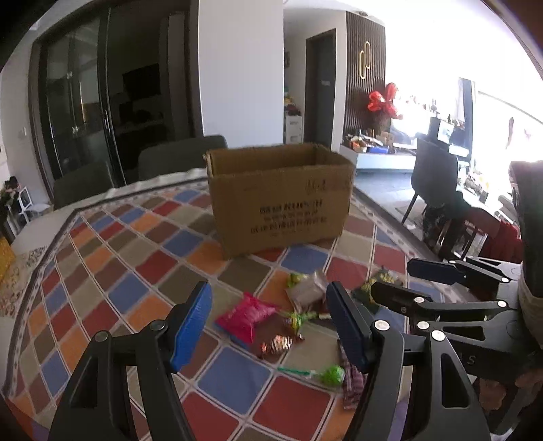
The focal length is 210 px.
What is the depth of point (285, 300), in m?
0.28
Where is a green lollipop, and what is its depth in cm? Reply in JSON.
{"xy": [327, 375], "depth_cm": 18.1}
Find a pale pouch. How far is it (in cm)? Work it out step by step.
Location: (306, 289)
Edges: (290, 300), (326, 279)
Span in the image = √((326 - 290)² + (300 - 279)²) = 42 px
Actual span ≈ 5.6 cm
Depth = focal length · actual span / span in the image = 210 · 5.6 / 42 = 28.0 cm
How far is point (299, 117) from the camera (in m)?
3.26
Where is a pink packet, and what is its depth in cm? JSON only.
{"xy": [246, 317], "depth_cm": 23.4}
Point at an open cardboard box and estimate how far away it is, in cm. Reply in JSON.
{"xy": [278, 200], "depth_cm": 30.1}
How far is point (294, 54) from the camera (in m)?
2.79
